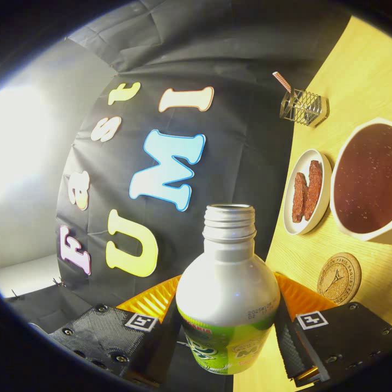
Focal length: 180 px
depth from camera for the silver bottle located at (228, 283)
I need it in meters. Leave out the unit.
0.080
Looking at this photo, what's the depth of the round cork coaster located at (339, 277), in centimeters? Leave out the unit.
14.2
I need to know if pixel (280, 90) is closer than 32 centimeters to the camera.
No.
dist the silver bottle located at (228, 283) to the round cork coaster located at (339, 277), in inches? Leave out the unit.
7.0
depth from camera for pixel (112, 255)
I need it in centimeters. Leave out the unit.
77.5
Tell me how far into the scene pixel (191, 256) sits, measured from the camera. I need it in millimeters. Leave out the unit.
665
